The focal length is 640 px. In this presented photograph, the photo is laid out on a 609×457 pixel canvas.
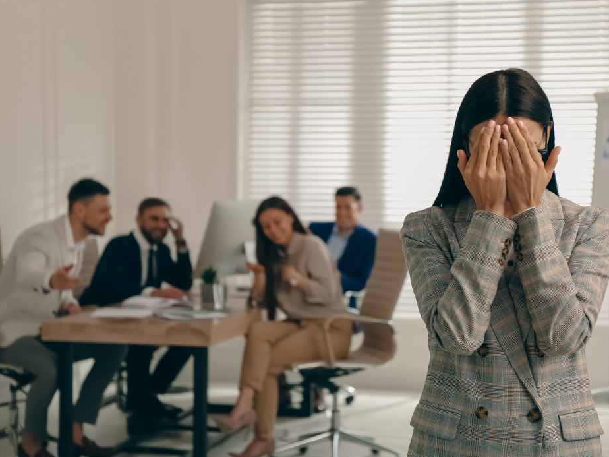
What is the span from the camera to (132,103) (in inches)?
203

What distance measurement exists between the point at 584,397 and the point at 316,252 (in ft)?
8.44

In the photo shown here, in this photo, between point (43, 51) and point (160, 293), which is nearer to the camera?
point (160, 293)

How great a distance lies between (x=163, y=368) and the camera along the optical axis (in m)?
3.95

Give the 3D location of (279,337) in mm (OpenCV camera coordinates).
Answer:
(-130, 576, 3393)

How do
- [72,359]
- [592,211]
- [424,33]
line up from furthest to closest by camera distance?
[424,33] > [72,359] > [592,211]

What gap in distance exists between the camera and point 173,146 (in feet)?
17.0

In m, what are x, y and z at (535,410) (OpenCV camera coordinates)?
(0.35, 0.28, 0.98)

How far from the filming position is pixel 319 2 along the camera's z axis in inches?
202

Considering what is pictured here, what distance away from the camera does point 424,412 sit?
1041 mm

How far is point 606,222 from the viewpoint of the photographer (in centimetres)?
106

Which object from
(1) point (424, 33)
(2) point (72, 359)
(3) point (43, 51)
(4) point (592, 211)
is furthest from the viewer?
(1) point (424, 33)

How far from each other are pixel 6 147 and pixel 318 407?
254 centimetres

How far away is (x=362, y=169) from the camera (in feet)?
16.8

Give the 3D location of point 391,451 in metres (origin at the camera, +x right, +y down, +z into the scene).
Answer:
(0.44, 1.12, 3.25)

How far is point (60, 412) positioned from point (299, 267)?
1399 mm

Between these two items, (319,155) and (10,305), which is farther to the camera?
(319,155)

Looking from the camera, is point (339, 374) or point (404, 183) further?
point (404, 183)

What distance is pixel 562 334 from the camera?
0.95m

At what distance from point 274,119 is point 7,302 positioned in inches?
104

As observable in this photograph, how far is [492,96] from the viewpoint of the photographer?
1029 mm

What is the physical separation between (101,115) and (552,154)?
4536 mm

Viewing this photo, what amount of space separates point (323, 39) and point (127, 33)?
157 centimetres
